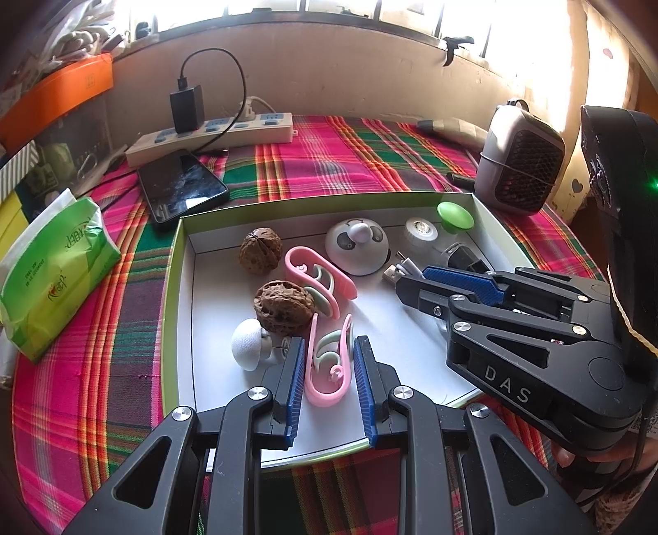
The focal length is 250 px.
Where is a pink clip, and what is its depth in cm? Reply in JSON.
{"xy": [300, 259], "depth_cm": 15.4}
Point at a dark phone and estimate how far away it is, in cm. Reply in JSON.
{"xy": [179, 186], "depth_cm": 20.8}
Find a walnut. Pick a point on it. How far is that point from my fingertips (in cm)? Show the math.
Where the fingertips would meet: at (328, 346), depth: about 13.1 cm
Walnut: at (284, 307), depth: about 12.1 cm
Forward = object depth - fingertip depth = 12.1 - 13.1 = -1.0 cm
Right of the fingertips: about -2.1 cm
Down from the fingertips: about -2.1 cm
Total distance = sqrt(forward^2 + right^2 + down^2) = sqrt((-1.0)^2 + (-2.1)^2 + (-2.1)^2) = 3.1 cm
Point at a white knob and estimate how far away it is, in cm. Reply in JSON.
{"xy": [360, 233], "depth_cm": 16.0}
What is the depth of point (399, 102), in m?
0.420
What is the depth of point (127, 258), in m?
0.159
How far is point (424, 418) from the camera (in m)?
0.064
